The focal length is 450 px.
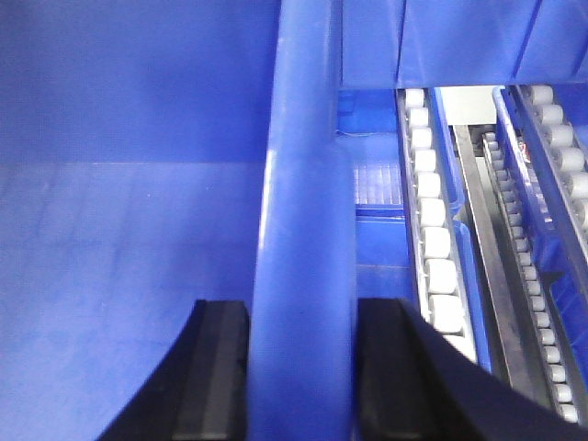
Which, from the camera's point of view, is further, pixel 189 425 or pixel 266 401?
pixel 266 401

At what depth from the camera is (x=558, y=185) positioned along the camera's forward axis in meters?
0.44

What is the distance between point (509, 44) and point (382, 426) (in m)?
0.51

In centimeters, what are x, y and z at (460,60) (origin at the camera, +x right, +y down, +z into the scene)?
(18.7, -16.3, 51.1)

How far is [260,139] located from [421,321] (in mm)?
223

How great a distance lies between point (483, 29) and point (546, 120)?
0.12m

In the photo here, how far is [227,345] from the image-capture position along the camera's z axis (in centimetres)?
9.4

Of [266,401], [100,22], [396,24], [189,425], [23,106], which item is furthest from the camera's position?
[396,24]

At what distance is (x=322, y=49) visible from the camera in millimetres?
152

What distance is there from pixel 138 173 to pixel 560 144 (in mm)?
423

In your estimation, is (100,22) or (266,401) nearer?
(266,401)

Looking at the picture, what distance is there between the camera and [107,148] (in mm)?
318

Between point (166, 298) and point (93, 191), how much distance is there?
100 millimetres

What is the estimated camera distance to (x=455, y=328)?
370 millimetres

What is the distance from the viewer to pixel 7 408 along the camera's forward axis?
0.26m

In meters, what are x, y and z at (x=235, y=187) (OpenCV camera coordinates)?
(-0.041, -0.013, 0.319)

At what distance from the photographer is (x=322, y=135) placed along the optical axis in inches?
5.02

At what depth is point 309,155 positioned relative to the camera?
12.1cm

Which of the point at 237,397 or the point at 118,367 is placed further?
the point at 118,367

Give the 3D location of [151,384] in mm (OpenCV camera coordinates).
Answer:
(-26, 32, 82)

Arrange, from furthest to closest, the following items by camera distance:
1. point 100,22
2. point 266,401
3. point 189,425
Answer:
1. point 100,22
2. point 266,401
3. point 189,425

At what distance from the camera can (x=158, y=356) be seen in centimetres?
26.2

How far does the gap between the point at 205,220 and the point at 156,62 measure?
107 mm
